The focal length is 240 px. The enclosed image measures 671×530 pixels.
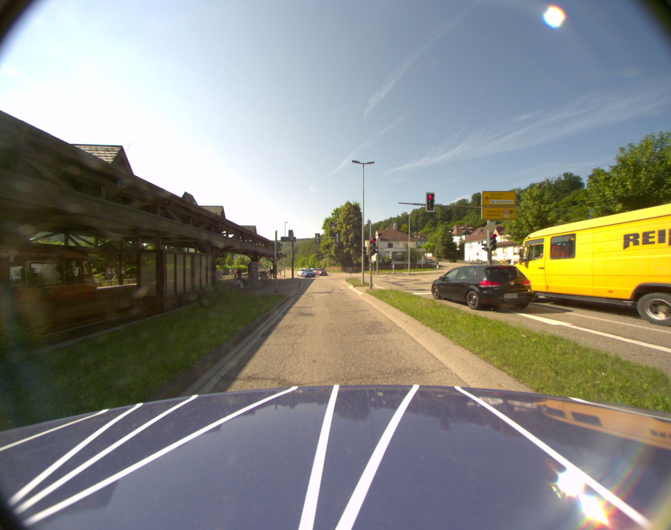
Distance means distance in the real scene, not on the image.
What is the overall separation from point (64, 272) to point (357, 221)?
4852cm

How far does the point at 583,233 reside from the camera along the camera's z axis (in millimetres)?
6897

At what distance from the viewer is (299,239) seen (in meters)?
31.2

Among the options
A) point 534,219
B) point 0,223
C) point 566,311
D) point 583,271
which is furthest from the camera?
point 534,219

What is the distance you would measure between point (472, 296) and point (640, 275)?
3555 millimetres

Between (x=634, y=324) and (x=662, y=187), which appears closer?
(x=634, y=324)

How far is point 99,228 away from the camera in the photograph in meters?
6.12

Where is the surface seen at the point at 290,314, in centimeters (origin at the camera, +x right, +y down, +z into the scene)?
(-167, 167, 839)

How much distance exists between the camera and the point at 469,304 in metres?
7.69

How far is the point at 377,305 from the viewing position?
9.28 m

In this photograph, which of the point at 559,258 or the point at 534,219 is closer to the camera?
the point at 559,258

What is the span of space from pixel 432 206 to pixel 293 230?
19.6 meters

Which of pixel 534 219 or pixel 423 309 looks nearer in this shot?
pixel 423 309

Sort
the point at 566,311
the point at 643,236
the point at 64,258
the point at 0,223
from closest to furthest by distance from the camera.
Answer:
1. the point at 0,223
2. the point at 643,236
3. the point at 566,311
4. the point at 64,258

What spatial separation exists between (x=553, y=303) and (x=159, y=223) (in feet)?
46.1

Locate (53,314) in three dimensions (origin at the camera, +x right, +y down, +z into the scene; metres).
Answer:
(-12.55, 2.08, 10.42)

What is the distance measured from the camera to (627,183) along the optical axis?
12571mm

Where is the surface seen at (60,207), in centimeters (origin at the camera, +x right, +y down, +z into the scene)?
(-521, -113, 444)

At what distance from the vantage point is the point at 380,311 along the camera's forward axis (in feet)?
27.6

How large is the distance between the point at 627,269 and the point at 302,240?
28218 millimetres

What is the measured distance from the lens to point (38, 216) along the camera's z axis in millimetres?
4460

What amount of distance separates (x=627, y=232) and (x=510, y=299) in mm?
3015

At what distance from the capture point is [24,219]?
15.2 feet
